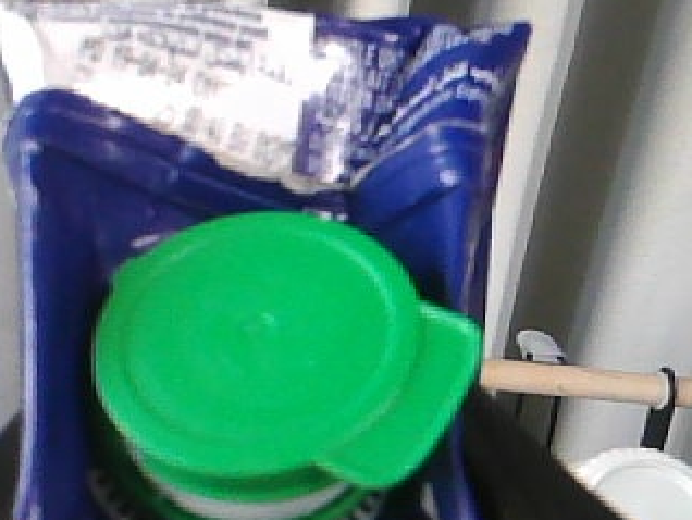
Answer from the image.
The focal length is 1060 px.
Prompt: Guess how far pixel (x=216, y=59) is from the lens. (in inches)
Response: 4.0

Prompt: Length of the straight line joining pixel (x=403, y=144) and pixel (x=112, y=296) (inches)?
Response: 1.2

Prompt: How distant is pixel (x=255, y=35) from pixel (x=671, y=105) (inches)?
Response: 19.7

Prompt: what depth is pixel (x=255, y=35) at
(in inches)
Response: 4.1

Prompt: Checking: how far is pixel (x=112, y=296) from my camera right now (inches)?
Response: 3.6

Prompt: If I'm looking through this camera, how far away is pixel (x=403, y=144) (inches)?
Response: 4.0

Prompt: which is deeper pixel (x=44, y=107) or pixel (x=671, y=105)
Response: pixel (x=671, y=105)

